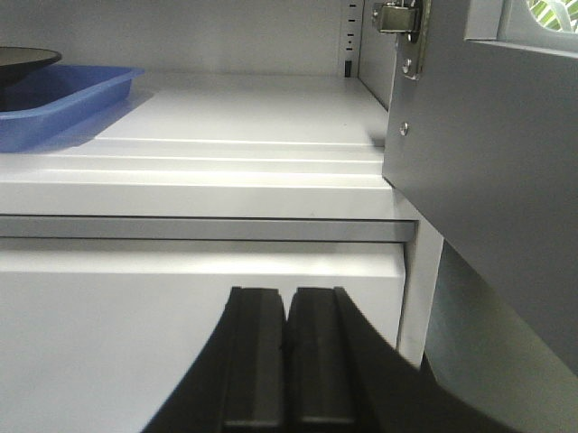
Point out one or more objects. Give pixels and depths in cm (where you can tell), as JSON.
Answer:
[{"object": "tray", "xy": [55, 100]}, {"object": "hinge", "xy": [402, 18], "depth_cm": 25.8}, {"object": "open cabinet door", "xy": [487, 162], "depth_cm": 19.2}]

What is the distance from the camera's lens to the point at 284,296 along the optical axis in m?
0.318

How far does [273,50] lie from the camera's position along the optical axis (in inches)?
26.84

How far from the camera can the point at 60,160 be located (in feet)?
1.031

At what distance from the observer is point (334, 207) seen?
0.301 m

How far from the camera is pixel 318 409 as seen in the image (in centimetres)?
7.5

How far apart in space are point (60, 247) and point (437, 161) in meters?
0.254

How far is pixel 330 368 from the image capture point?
0.279 feet

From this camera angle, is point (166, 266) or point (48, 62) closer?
point (166, 266)

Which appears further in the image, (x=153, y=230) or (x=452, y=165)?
(x=153, y=230)

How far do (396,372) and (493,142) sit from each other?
139 mm

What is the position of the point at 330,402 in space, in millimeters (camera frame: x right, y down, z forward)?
(7, 34, 77)

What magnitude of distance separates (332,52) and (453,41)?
486mm

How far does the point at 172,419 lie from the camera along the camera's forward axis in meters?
0.068

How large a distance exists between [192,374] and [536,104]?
149 mm

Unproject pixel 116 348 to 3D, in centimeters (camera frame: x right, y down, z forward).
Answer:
(-12.9, 11.0, 34.1)

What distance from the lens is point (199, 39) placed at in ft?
2.223

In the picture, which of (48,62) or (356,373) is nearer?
(356,373)
